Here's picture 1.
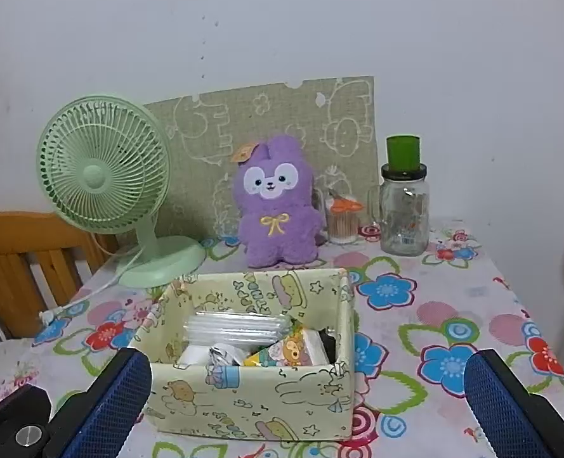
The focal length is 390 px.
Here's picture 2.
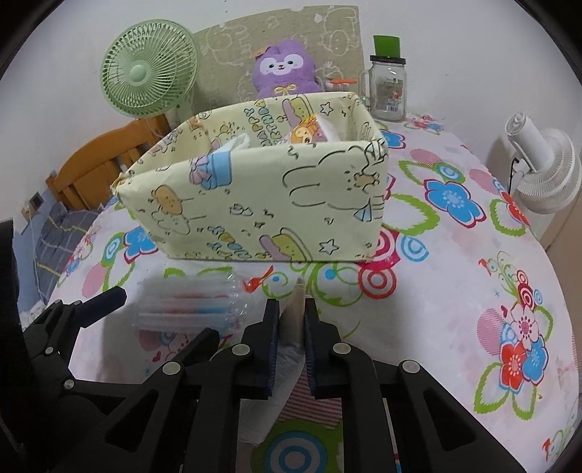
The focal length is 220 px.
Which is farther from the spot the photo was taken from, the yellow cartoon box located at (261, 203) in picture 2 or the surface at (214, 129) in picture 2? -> surface at (214, 129) in picture 2
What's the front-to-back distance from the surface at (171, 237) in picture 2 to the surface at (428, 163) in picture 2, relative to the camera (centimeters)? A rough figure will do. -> 9
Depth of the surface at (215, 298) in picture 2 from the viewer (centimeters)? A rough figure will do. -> 17
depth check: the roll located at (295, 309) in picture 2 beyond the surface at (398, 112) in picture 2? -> No
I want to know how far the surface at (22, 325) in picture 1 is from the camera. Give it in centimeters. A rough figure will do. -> 91
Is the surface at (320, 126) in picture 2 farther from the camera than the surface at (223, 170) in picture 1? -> No
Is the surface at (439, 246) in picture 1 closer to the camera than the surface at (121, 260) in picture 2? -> No
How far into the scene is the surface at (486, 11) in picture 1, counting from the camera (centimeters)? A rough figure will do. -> 55
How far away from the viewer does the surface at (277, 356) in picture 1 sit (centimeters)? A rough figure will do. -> 32
